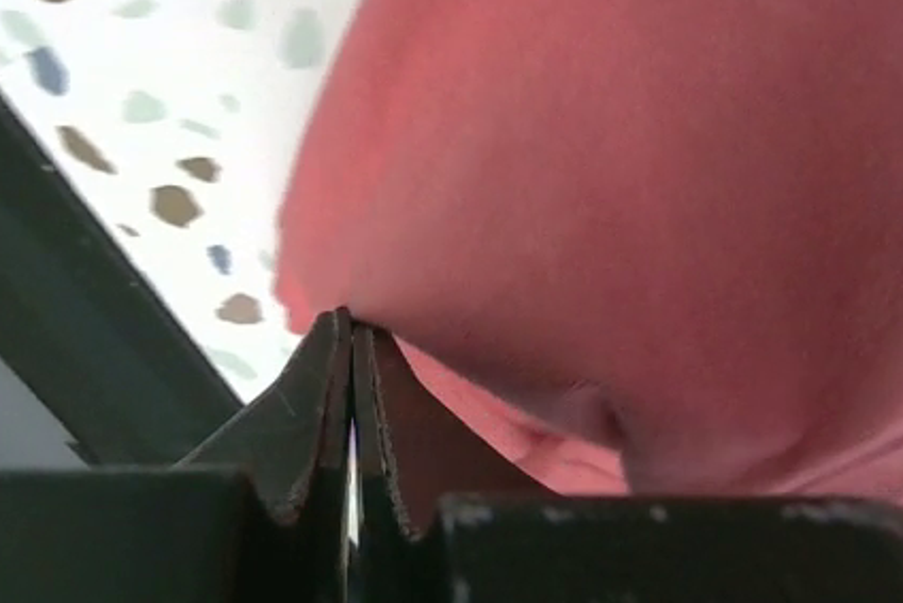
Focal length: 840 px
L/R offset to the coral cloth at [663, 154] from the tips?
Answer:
5.6 cm right
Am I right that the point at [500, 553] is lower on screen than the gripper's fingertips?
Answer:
yes
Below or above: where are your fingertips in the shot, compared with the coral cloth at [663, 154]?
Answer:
below
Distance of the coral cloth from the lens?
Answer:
approx. 15.0 cm
